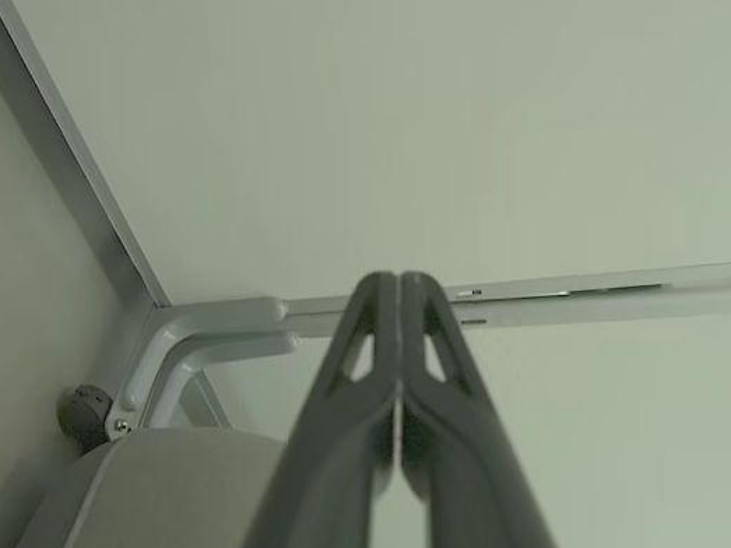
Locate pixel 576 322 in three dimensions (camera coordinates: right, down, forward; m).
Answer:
(0.280, 0.064, 0.903)

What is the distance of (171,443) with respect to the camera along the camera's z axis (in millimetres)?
711

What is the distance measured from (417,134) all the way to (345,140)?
0.077m

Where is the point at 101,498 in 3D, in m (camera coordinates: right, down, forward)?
(-0.253, 0.217, 0.666)

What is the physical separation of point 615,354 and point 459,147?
15.88 inches

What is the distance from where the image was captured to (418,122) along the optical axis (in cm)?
71.7

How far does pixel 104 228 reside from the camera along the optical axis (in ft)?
3.035

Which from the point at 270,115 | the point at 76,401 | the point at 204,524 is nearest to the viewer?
the point at 204,524

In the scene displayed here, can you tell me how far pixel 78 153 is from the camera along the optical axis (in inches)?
30.33

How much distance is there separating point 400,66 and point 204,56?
19.5 centimetres

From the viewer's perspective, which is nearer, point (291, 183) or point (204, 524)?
point (204, 524)

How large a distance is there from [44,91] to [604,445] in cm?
92.6

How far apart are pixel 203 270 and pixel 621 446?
2.298ft

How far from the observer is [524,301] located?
887 mm

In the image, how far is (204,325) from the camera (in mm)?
933

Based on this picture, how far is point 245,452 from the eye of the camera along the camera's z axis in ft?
2.275

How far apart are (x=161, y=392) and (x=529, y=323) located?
1.635 feet

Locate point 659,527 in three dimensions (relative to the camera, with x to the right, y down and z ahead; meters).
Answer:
(0.534, 0.461, 1.235)

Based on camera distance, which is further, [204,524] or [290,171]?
[290,171]

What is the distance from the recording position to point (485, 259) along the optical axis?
2.767 feet

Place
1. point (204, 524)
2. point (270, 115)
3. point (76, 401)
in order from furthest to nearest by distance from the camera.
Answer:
point (76, 401)
point (270, 115)
point (204, 524)

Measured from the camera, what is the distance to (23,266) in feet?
2.493

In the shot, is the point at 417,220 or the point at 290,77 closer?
the point at 290,77
